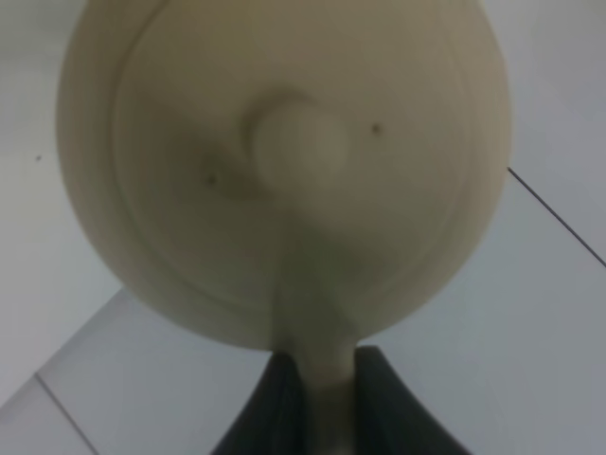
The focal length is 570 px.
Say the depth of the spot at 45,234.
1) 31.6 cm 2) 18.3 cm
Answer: 1)
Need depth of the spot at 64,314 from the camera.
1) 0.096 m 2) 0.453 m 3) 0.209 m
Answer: 2)
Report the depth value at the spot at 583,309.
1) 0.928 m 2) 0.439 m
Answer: 2)
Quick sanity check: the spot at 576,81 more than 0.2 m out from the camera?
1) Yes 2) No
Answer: 1)
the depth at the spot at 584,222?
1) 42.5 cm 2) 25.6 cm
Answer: 1)
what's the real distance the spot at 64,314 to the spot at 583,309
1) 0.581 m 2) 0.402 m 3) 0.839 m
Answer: 2)
